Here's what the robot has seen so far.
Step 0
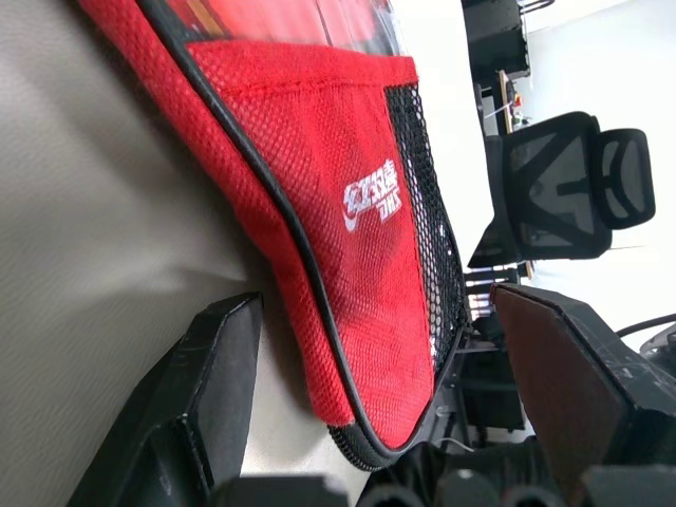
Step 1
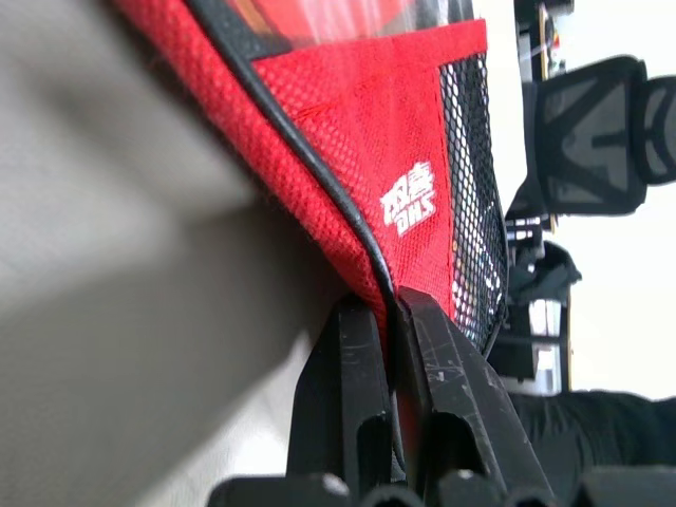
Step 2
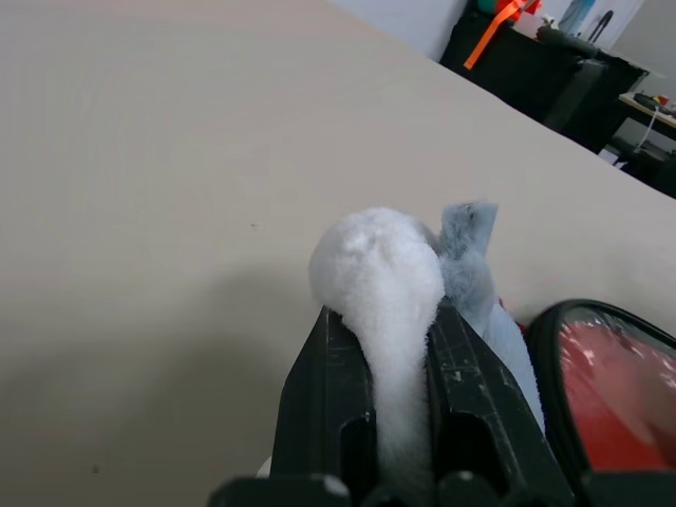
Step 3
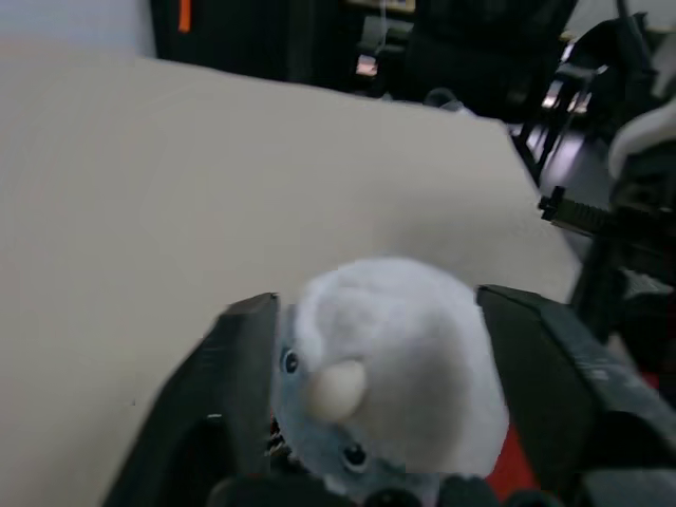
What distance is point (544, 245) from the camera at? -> 29.3 cm
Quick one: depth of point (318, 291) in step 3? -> 12.3 cm
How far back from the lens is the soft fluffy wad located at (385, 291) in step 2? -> 7.3 cm
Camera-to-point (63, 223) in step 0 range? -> 7.1 cm
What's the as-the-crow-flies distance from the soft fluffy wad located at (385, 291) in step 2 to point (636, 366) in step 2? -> 20.1 cm
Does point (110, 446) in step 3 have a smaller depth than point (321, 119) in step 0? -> nope
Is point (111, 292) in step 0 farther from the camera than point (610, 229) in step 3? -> nope
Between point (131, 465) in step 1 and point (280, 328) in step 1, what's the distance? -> 3.9 cm
